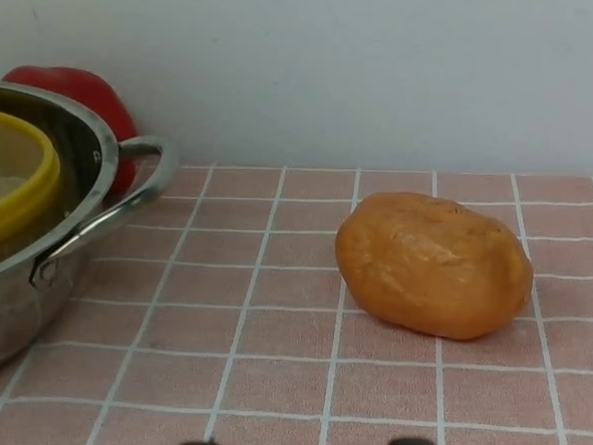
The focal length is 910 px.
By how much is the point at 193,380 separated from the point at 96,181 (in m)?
0.092

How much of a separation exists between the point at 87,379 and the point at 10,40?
0.249 m

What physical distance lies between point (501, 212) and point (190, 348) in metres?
0.200

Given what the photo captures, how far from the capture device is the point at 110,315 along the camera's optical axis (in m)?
0.416

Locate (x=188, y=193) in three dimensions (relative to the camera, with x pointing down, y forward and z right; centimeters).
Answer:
(-1.7, 52.7, -6.3)

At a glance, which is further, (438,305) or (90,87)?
(90,87)

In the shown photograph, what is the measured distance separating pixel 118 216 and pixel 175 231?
0.132m

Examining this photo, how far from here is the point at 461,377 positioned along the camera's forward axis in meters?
0.373

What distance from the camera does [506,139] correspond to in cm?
53.8

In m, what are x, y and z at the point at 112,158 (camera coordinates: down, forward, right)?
(-0.028, 0.389, -0.079)

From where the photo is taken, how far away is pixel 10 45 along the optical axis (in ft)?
1.755

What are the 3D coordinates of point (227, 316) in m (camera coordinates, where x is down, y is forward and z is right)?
(0.043, 0.413, -0.032)

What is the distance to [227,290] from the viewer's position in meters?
0.434

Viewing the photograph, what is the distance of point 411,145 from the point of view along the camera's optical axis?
0.545m

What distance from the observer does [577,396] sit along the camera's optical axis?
1.190 feet

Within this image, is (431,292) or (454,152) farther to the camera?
(454,152)

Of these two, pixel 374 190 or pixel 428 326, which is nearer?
pixel 428 326

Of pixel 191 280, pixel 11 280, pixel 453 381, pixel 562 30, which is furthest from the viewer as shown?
pixel 562 30

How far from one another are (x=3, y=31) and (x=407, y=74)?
23.6 cm

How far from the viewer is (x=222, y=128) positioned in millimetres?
552

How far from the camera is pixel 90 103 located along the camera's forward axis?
501mm

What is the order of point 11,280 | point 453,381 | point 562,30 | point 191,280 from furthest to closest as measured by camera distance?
point 562,30
point 191,280
point 453,381
point 11,280

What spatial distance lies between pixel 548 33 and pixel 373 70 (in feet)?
0.311
